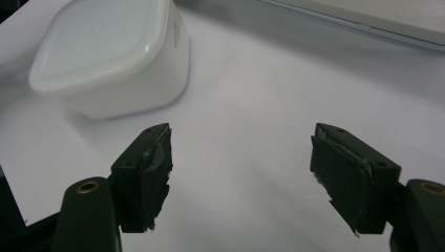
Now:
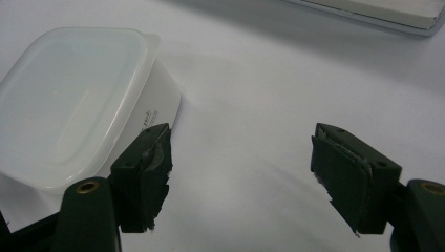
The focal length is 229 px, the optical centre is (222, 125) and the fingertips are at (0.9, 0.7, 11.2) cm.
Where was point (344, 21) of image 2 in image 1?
[362, 35]
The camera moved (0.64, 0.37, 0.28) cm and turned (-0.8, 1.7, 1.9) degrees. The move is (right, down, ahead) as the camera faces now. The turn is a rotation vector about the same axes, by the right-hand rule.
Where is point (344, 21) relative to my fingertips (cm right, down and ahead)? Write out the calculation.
Same point in image 1: (362, 35)
Lens distortion: small
Corrected for the turn = (362, 35) rotated by (0.8, -1.7, -1.9) degrees = (351, 28)
Parallax in x = 351 − 344 = 7 px, too small to triangulate
Depth ≈ 18.6 cm
Right of the camera ≈ 10.1 cm
Down from the camera ≈ -8.6 cm
Offset = (right, down, depth) − fingertips = (10.1, -8.6, 18.6) − (0.9, 0.7, 11.2) = (9.2, -9.3, 7.4) cm
Would the fingertips close on that exact spot? no
